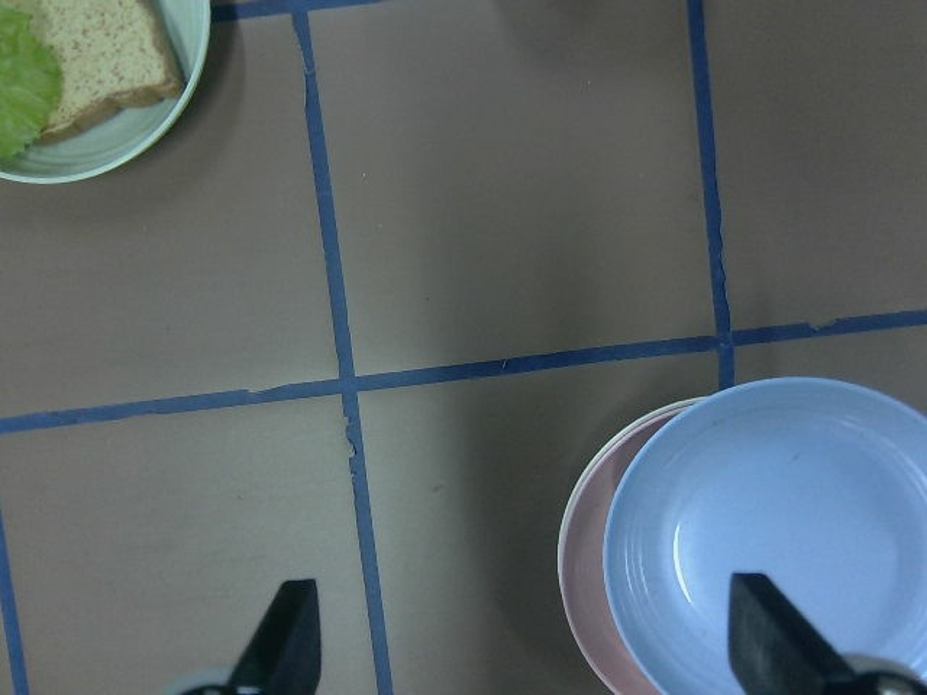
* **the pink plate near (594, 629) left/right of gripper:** right
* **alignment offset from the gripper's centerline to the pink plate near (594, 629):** right: 66 millimetres; down: 147 millimetres
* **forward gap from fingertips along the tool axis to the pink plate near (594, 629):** 248 millimetres
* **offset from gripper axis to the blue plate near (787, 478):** right: 187 millimetres; down: 53 millimetres
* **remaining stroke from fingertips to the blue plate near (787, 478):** 260 millimetres
